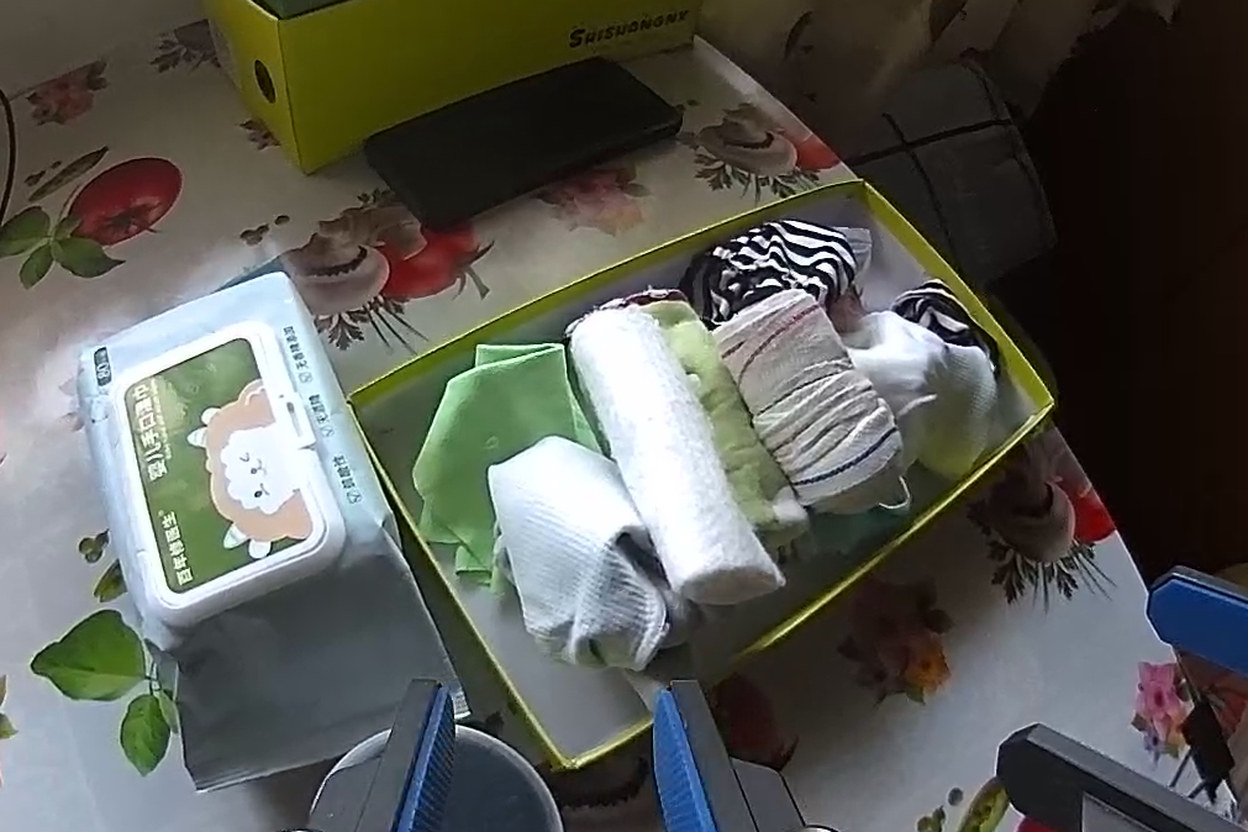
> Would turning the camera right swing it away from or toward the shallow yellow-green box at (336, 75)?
away from
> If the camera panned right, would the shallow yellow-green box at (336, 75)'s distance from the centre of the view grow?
yes
